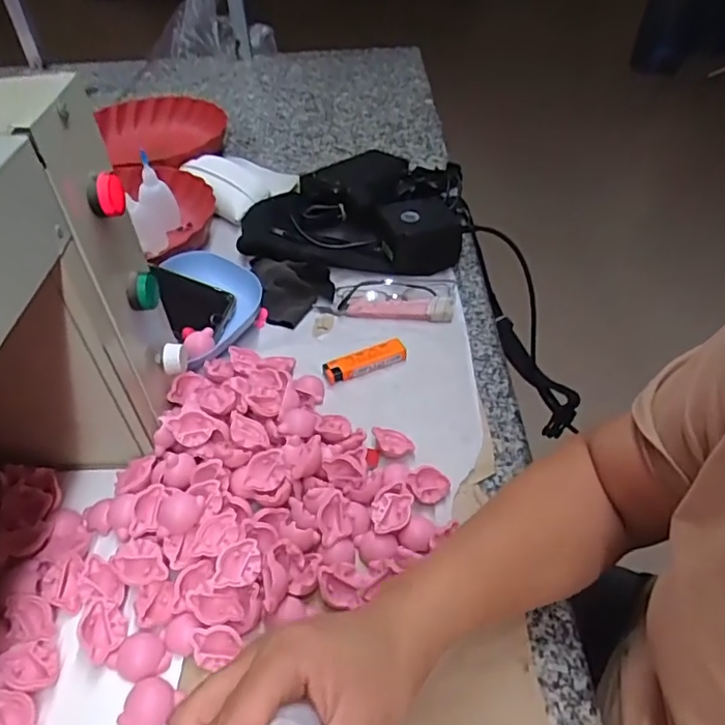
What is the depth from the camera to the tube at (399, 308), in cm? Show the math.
Opposite edges: (344, 310), (453, 309)
Actual size across the view: about 11.6 cm
Size in the image = sqrt((453 - 344)^2 + (310 - 309)^2) = 109 px
Focal length: about 570 px
Distance = focal length * actual size / size in the image = 570 * 11.6 / 109 = 60.7 cm
